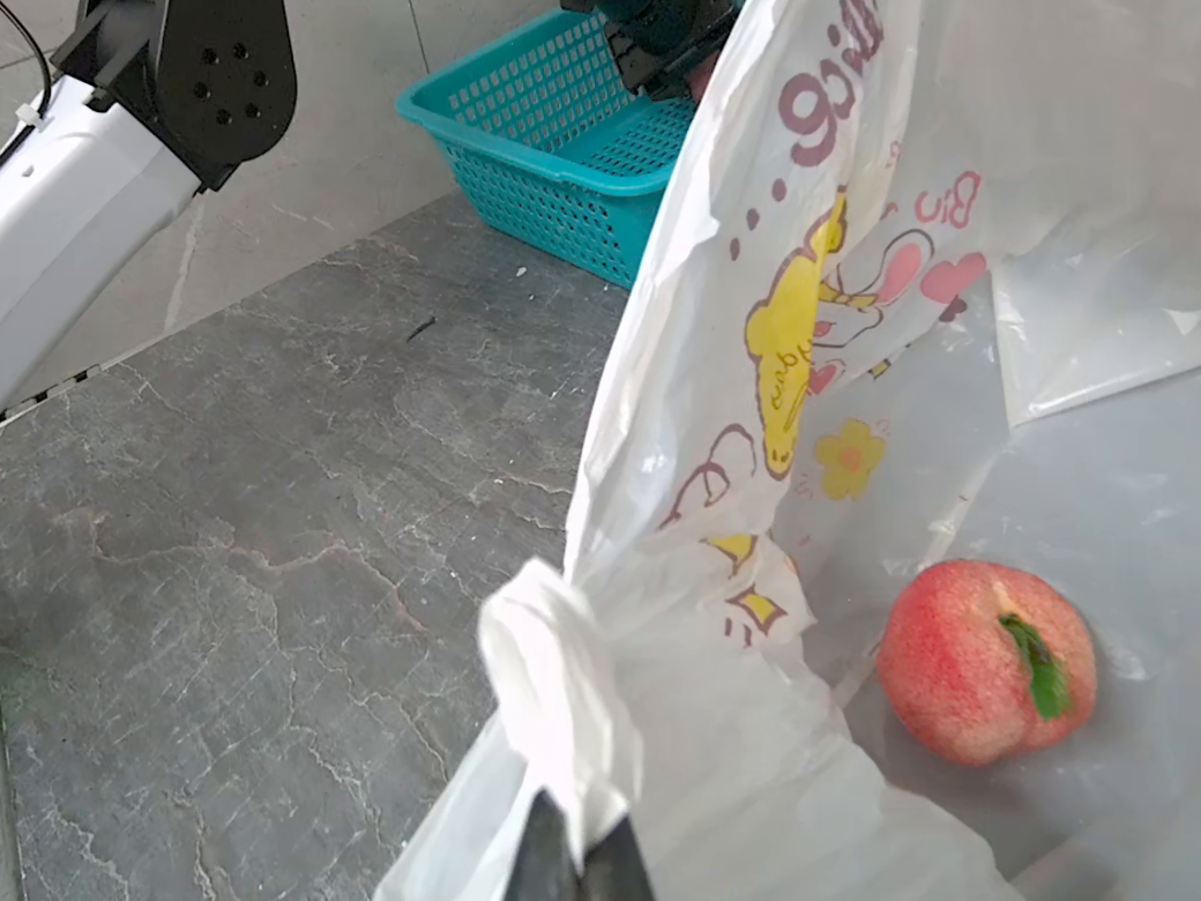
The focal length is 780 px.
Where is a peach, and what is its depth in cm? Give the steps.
Position in the image: (990, 648)
Edge pixels: (884, 688), (1085, 627)
Span in the image = sqrt((1085 - 884)**2 + (688 - 627)**2) = 210 px
Real span ~ 6.9 cm
Distance = focal length * real span / span in the image = 780 * 6.9 / 210 = 25.6 cm
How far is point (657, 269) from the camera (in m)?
0.136
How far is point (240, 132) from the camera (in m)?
0.329
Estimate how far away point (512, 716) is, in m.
0.082
